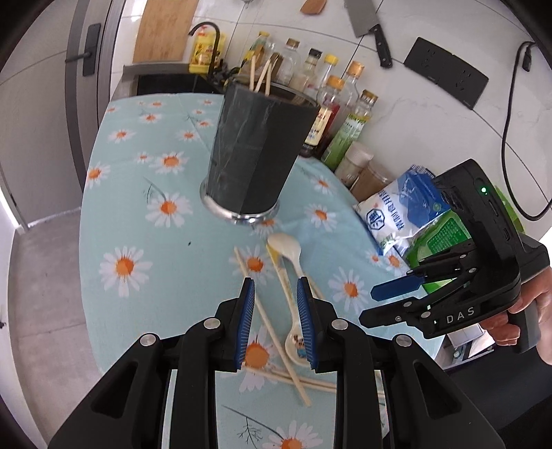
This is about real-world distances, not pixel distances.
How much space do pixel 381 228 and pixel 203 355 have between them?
0.355 metres

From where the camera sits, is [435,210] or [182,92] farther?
[182,92]

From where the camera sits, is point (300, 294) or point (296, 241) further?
point (296, 241)

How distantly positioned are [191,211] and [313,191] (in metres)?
0.222

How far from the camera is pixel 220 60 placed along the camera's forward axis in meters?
0.746

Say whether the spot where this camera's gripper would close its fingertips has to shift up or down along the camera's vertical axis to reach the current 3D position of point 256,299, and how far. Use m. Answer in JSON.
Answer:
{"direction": "down", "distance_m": 0.037}

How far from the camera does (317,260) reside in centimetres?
28.2

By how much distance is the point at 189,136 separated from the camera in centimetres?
37.2

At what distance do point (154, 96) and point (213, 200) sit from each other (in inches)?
19.66

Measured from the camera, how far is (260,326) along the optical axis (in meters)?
0.199

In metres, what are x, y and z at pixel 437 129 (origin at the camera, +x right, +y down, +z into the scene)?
(0.309, -0.197, 0.289)

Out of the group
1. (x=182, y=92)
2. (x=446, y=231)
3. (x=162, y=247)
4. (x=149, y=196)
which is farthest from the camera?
(x=182, y=92)

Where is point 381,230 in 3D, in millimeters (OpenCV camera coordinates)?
(183, -2, 345)

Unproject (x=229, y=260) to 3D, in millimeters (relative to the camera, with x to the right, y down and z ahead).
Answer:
(-54, 33, 235)

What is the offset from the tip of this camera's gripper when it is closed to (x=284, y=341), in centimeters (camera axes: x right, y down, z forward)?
(0.7, 7.7, 6.6)

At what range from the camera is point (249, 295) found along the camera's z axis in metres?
0.108

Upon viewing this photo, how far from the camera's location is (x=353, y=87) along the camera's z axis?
1.206ft

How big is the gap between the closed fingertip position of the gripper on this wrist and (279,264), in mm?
117

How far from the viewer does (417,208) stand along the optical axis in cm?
32.2

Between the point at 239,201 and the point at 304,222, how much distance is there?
0.366 feet

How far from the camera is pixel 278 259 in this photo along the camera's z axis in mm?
250

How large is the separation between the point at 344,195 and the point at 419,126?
0.223m

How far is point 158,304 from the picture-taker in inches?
6.86

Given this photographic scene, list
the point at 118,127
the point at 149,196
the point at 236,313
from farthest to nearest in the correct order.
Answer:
the point at 118,127 → the point at 149,196 → the point at 236,313

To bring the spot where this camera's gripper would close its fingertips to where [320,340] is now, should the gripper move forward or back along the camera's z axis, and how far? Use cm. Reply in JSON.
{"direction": "back", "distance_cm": 6.0}

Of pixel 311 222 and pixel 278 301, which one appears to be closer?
pixel 278 301

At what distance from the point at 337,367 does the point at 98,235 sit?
0.267m
